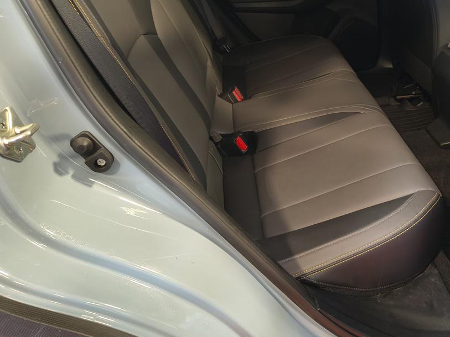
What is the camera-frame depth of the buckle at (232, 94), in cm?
156.5
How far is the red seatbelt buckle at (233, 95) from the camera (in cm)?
156.5
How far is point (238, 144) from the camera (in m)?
1.272
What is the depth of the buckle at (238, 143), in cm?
129.0
